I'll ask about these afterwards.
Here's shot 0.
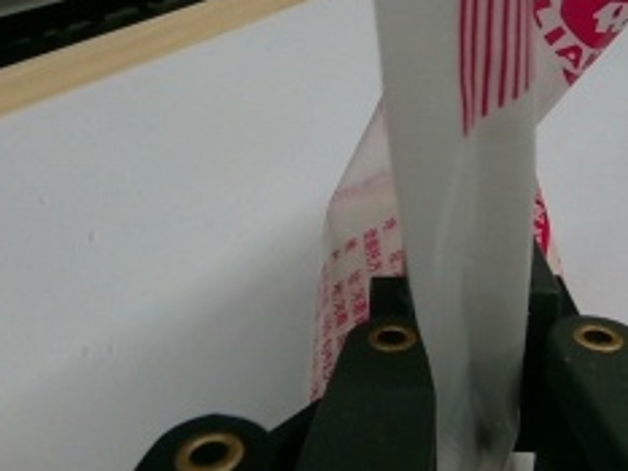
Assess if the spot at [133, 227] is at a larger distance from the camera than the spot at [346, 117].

no

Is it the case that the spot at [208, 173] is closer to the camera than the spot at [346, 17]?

yes

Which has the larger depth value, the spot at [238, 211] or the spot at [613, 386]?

the spot at [238, 211]

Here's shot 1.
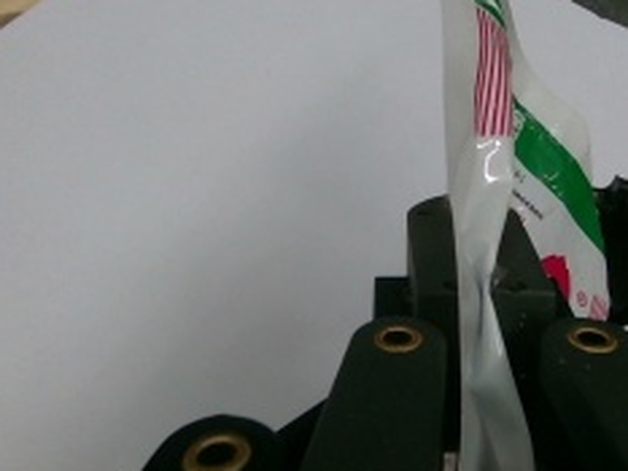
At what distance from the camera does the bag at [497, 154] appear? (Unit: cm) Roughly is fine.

about 9cm

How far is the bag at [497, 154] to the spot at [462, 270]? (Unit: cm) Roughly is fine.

about 2cm

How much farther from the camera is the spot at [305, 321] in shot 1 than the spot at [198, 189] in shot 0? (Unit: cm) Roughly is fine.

4cm

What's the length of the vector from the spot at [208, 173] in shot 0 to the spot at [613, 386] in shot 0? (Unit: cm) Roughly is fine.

about 23cm

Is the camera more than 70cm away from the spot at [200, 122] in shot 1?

no

